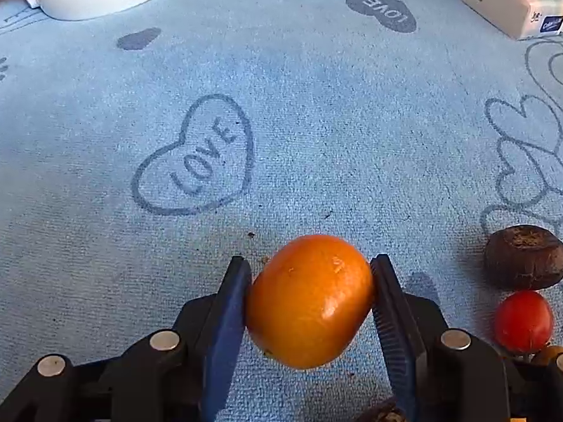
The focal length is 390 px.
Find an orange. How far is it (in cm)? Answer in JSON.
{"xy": [311, 298], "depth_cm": 9.9}
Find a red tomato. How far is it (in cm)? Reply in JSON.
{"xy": [523, 322], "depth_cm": 13.3}
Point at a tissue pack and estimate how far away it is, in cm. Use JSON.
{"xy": [523, 0], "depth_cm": 32.5}
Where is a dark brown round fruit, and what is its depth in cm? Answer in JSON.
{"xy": [523, 256], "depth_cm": 14.5}
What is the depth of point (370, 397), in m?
0.12
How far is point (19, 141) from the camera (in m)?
0.18
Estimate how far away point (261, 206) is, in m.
0.18
